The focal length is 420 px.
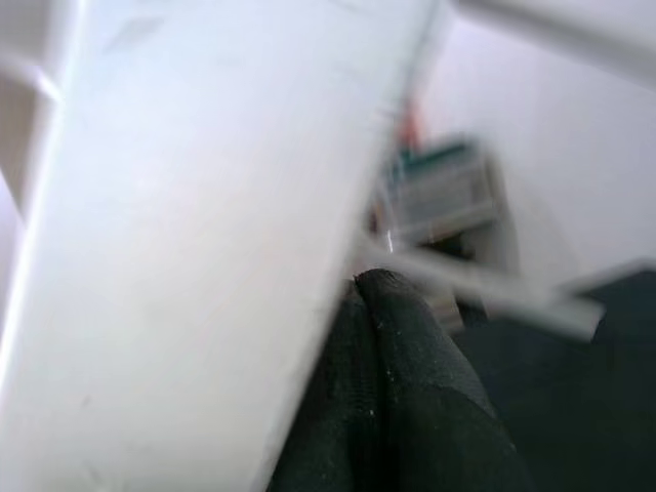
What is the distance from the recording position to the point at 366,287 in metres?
0.079

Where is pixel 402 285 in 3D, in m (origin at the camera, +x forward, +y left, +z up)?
(0.079, -0.014, -0.007)

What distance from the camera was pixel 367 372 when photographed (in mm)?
63

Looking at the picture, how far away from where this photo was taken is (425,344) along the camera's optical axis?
6.5 centimetres

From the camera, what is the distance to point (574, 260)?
0.886m

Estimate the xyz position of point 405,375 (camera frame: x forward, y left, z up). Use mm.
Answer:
(61, -11, -19)

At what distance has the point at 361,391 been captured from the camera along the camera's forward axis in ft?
0.200

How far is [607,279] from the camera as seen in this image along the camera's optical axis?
0.813m

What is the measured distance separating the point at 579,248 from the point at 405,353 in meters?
0.946

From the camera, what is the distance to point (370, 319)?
7.2 cm

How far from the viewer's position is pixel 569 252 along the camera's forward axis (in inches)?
35.05

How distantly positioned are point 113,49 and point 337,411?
0.201ft

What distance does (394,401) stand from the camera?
6.1 centimetres

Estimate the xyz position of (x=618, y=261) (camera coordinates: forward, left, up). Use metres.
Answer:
(0.790, -0.558, -0.026)
